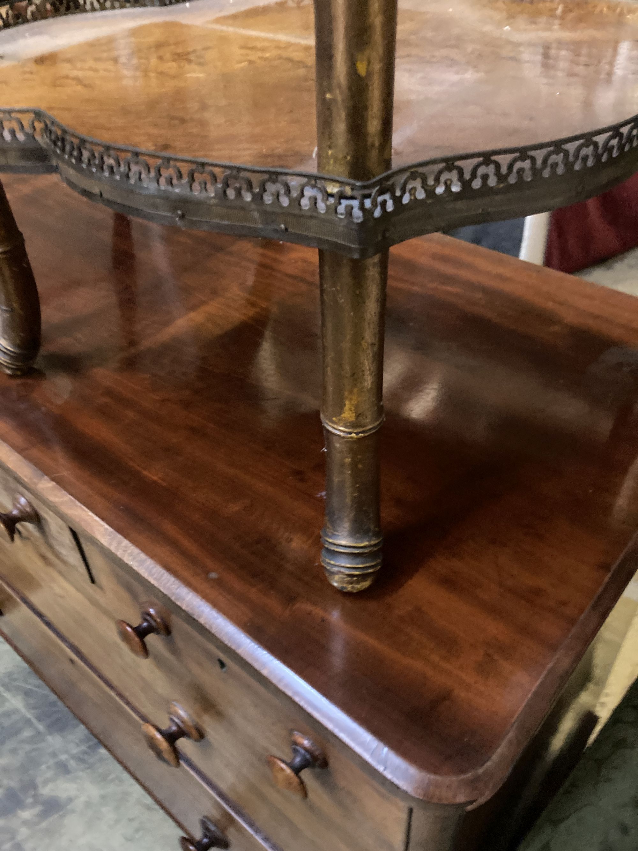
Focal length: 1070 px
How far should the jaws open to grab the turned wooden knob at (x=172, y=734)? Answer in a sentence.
A gripper closing on the turned wooden knob at (x=172, y=734) needs an opening of about 4.1 centimetres.

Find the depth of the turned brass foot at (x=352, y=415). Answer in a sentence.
The estimated depth of the turned brass foot at (x=352, y=415) from the camera is 65.6 centimetres.

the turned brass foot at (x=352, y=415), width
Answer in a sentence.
In reality, the turned brass foot at (x=352, y=415) is 3.6 centimetres wide.

